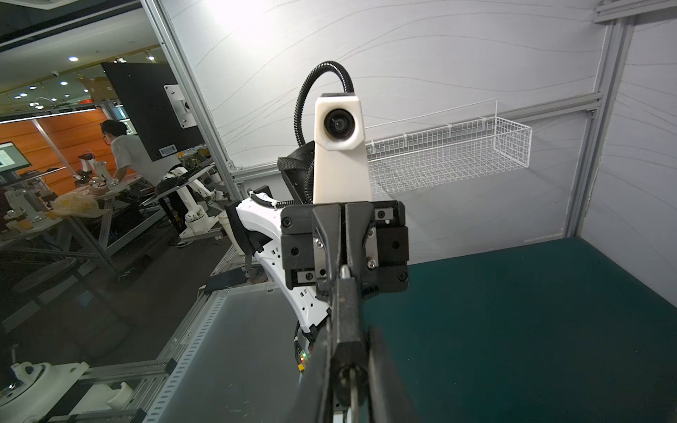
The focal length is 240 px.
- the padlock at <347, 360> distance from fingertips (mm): 23
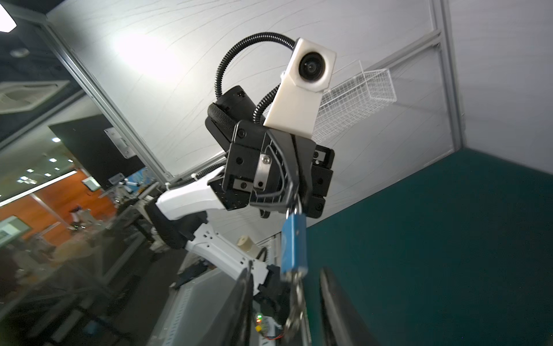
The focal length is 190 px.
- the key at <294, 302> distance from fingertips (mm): 12
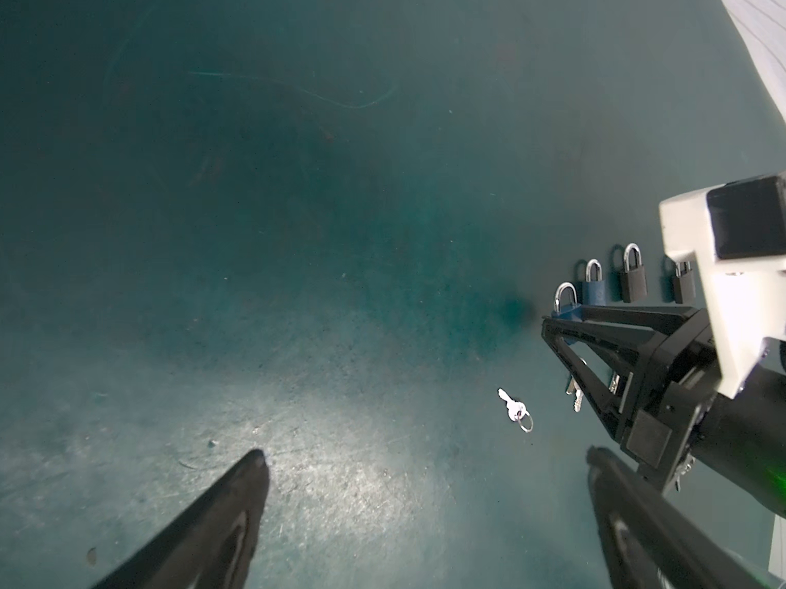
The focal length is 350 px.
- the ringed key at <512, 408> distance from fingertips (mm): 188
